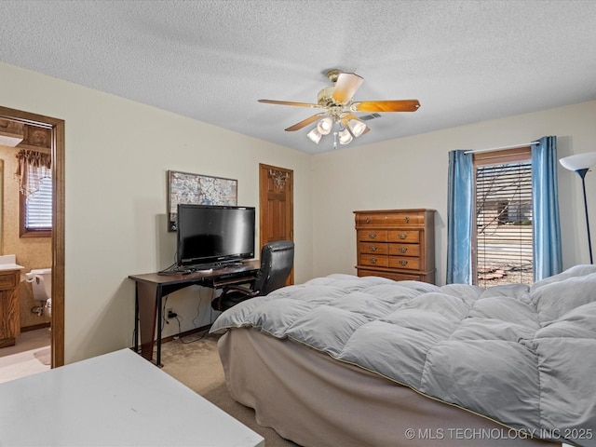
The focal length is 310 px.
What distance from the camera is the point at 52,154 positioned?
2.72m

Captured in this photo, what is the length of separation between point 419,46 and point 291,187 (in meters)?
3.09

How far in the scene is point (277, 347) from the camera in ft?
5.90

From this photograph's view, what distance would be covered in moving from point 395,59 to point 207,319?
11.2 feet

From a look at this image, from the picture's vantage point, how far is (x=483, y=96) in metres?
3.01

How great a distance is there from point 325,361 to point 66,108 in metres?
3.00

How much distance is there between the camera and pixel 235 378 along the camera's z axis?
6.93 ft

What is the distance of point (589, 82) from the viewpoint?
8.95ft

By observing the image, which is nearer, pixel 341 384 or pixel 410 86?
pixel 341 384

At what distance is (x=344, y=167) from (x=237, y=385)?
3709 millimetres

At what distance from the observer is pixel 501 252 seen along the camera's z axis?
3.78 m

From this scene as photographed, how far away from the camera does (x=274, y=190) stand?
477cm

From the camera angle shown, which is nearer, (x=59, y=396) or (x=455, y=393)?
(x=59, y=396)

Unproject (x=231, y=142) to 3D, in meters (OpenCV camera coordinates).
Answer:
(-0.88, -1.08, 4.11)

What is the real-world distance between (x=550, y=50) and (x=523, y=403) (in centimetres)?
241

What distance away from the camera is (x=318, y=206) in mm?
5340

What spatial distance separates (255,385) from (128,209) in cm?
220

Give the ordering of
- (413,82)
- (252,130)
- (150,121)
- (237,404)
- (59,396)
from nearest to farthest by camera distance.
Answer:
1. (59,396)
2. (237,404)
3. (413,82)
4. (150,121)
5. (252,130)

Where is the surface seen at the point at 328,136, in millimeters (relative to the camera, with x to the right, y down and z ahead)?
(425, -1223, 4363)

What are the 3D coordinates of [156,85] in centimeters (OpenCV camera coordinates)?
(-126, -124, 278)

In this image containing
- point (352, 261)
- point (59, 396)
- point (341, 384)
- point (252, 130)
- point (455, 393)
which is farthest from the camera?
point (352, 261)

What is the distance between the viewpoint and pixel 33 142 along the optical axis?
3.63 m

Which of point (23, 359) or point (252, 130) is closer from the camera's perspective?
point (23, 359)
